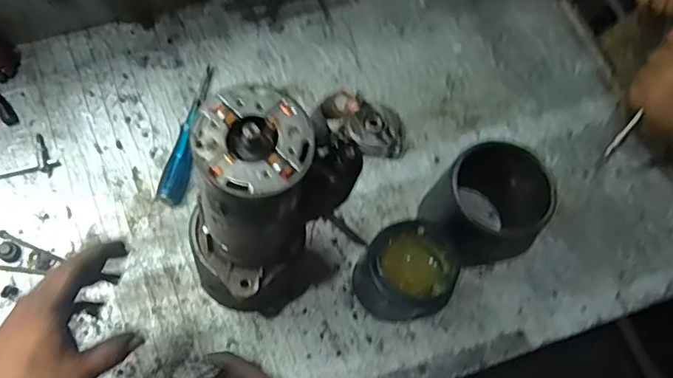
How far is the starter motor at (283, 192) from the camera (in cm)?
40.2
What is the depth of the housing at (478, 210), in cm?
58.3
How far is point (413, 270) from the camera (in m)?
0.52
